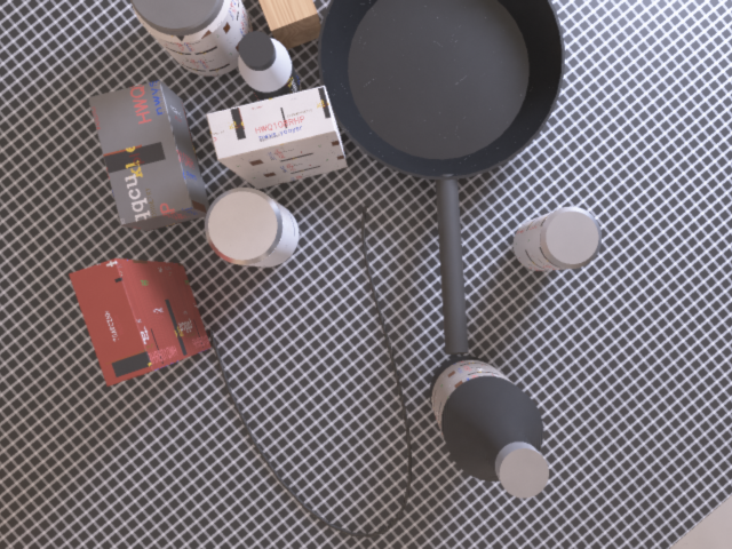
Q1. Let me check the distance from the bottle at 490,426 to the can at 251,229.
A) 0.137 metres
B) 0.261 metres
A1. B

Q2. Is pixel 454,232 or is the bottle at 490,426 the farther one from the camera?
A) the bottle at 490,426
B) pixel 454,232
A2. B

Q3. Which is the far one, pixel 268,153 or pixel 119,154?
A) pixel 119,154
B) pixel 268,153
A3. A

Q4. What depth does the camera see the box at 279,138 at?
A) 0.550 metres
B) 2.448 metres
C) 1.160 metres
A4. A

